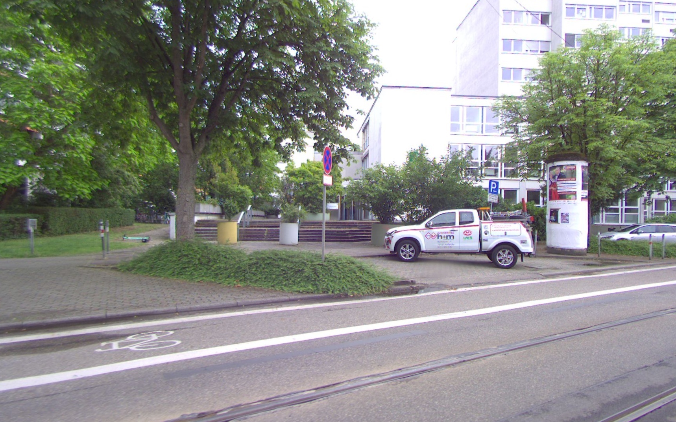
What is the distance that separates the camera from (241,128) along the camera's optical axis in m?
13.2

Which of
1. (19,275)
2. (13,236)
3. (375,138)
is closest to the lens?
(19,275)

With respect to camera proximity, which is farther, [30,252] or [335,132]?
[30,252]

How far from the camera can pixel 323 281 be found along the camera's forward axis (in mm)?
7967

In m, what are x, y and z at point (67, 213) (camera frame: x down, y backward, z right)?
(0.10, -18.90, -13.24)

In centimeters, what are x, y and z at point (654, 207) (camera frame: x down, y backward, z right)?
(-38, -4470, 3636)

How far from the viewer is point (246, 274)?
8.46 meters

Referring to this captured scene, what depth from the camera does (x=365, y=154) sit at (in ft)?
134

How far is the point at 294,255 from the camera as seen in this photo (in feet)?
28.4

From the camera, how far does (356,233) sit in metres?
21.4

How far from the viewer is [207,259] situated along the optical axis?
8970 mm

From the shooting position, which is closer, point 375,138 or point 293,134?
point 293,134

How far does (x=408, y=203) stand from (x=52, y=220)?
16514 millimetres

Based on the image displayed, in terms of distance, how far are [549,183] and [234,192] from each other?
66.4 ft

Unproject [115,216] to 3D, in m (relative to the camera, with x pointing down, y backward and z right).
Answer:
(0.35, -23.86, -13.75)

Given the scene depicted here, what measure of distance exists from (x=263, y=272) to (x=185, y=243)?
2.42m

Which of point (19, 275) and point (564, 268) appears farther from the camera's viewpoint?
point (564, 268)

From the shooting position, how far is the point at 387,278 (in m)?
8.74

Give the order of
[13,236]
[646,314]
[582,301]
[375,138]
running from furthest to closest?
[375,138]
[13,236]
[582,301]
[646,314]

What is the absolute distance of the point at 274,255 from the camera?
873 cm

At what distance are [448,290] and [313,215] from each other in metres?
18.0

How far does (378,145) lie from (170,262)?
82.9ft

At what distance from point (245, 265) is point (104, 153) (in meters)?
19.6
